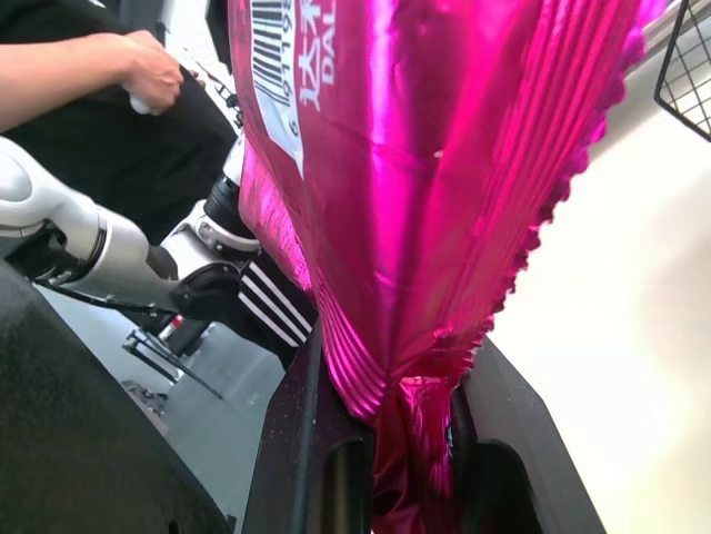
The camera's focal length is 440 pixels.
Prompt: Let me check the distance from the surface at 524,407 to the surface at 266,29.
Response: Somewhere around 2.9 in.

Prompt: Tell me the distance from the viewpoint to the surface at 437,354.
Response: The surface at 437,354 sits about 2.3 in away.

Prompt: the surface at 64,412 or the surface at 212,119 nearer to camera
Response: I'd say the surface at 64,412.

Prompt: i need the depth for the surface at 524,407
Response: Looks like 2.5 in.

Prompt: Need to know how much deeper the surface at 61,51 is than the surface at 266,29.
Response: Around 20.7 in, I think.

